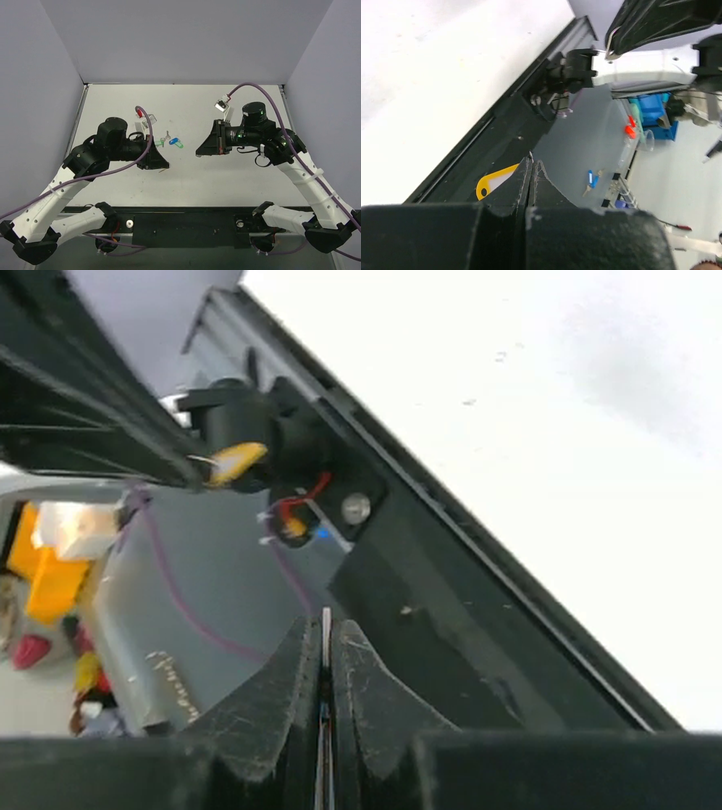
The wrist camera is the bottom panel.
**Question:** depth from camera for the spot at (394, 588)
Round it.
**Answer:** 56 centimetres

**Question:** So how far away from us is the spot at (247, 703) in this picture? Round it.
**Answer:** 9 centimetres

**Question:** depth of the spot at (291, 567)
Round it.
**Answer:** 66 centimetres

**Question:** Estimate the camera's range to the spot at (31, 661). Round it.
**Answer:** 266 centimetres

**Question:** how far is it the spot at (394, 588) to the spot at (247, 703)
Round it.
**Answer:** 47 centimetres

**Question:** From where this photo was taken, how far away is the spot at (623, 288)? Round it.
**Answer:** 42 centimetres

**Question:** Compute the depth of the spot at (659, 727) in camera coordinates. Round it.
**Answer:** 41 centimetres

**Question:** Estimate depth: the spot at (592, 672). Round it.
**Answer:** 44 centimetres

